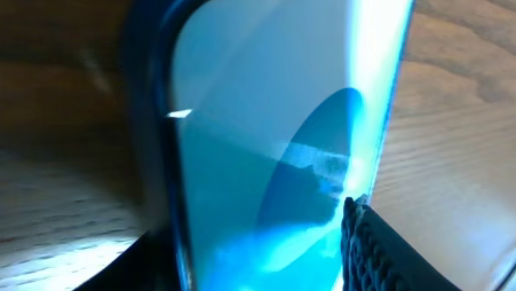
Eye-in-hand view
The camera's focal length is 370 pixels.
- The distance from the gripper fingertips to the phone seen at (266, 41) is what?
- ~2.0 inches
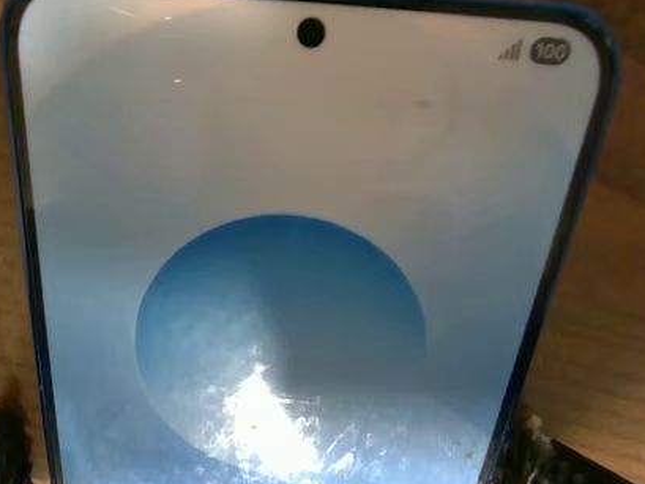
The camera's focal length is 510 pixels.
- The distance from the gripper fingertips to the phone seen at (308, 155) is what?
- ~2.3 inches
